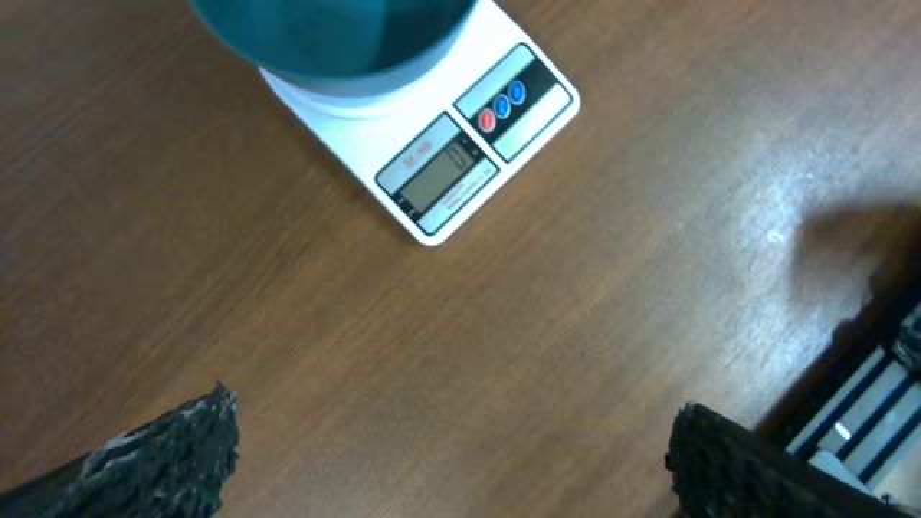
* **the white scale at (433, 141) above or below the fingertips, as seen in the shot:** above
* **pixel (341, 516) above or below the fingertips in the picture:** below
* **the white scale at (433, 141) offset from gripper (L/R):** left by 0.02 metres
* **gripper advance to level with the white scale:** 0.25 metres
